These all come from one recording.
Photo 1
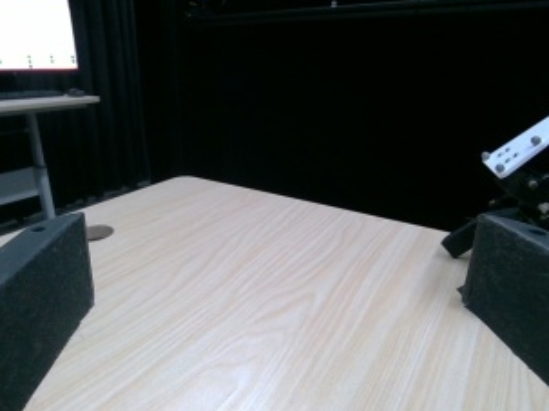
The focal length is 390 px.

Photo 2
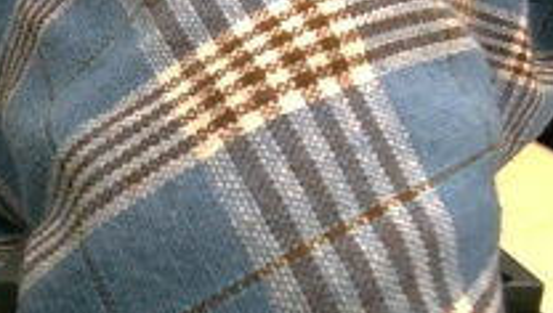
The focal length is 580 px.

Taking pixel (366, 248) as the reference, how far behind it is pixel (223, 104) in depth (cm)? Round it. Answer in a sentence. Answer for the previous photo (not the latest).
The difference in camera distance, pixel (223, 104) minus pixel (366, 248), is 121 cm.
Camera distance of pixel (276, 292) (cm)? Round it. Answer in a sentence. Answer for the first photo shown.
Measured from the camera, pixel (276, 292) is 36 cm away.
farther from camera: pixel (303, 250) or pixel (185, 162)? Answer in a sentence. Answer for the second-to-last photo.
When pixel (303, 250) and pixel (185, 162) are compared by camera distance, the farther is pixel (185, 162).
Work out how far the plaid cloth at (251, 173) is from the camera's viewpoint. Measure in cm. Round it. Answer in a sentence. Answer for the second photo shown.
The plaid cloth at (251, 173) lies at roughly 6 cm from the camera.
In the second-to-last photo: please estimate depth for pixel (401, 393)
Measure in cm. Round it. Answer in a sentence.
Pixel (401, 393) has a depth from the camera of 26 cm.
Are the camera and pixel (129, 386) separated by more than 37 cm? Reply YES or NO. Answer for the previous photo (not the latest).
NO
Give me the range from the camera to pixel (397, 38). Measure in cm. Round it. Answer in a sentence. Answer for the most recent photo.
Pixel (397, 38) is at a depth of 7 cm.
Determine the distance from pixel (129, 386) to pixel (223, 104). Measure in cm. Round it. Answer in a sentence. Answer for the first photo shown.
Pixel (129, 386) and pixel (223, 104) sit about 152 cm from each other.
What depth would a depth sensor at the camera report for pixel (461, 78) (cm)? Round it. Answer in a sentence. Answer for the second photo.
Seen from the camera, pixel (461, 78) lies at a depth of 7 cm.
